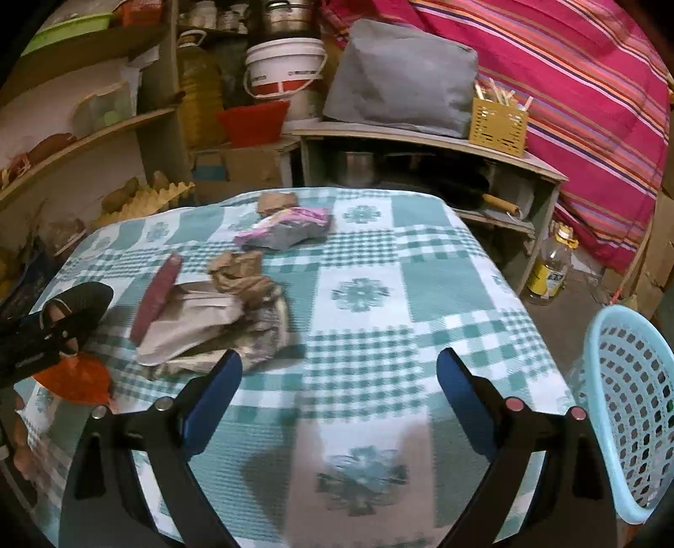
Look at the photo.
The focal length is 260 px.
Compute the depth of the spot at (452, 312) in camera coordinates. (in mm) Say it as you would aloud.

two hundred one millimetres

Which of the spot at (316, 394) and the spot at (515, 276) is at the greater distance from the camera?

the spot at (515, 276)

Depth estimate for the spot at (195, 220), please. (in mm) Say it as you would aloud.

three hundred forty-three millimetres

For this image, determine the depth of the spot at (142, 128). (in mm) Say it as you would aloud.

six hundred one millimetres

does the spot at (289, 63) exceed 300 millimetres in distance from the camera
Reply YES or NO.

YES

